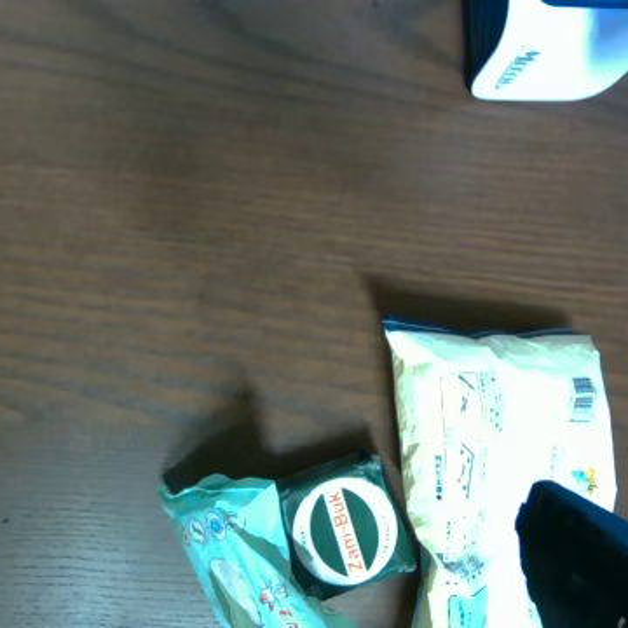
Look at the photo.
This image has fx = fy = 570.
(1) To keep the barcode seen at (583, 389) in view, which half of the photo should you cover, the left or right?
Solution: left
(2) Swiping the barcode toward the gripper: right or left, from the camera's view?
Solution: left
